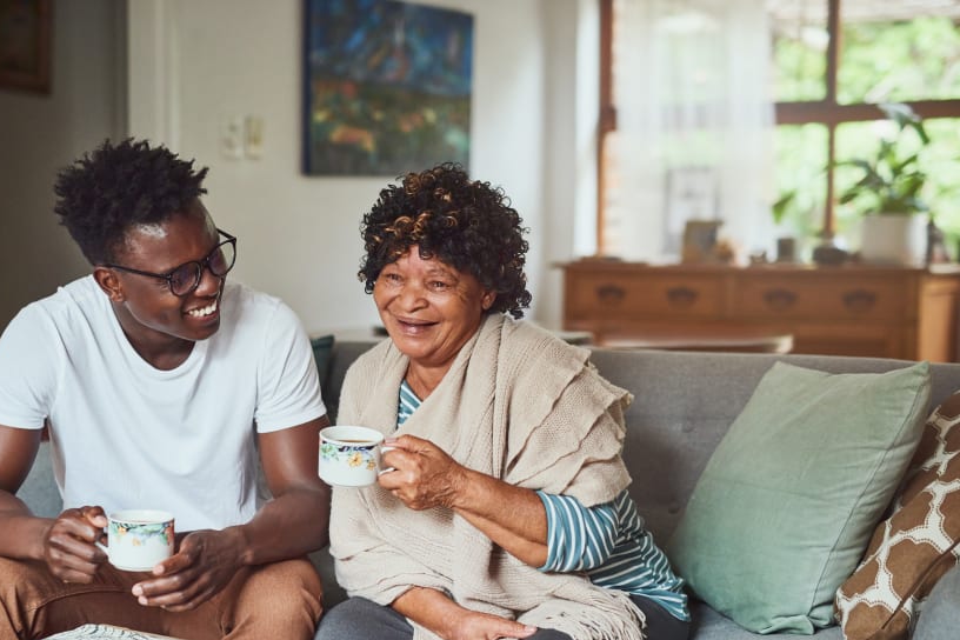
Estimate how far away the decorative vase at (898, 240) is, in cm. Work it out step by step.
Endpoints: (860, 239), (926, 239)
Real size ≈ 23.7 cm
Size in pixels = 926 − 860 = 66 px
Focal length ≈ 1380 px
Depth = focal length × real size / size in pixels = 1380 × 23.7 / 66 = 495.5 cm
